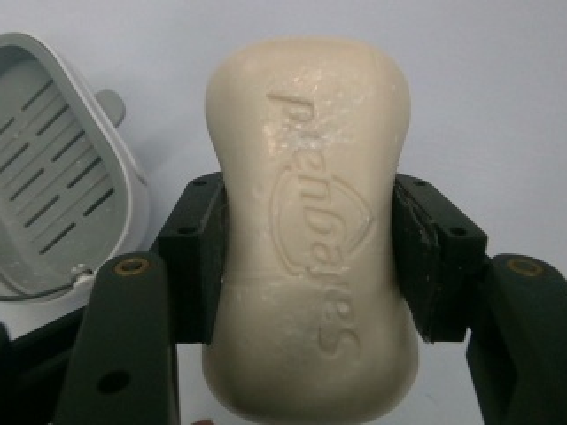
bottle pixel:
Not in frame.
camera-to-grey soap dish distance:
0.187 meters.
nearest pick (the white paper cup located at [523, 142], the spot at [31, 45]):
White paper cup not found.
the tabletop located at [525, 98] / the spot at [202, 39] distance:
0.194 meters.
